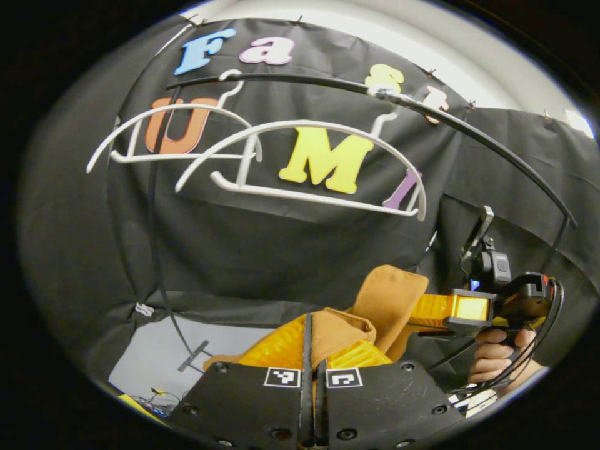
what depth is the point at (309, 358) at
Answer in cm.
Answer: 7.7 centimetres.
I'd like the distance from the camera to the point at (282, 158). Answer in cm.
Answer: 70.9 centimetres.
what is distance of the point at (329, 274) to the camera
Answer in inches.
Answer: 36.5 inches.
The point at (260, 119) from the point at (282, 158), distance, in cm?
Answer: 19.8 centimetres.
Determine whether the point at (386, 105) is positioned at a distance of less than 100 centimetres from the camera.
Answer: Yes.
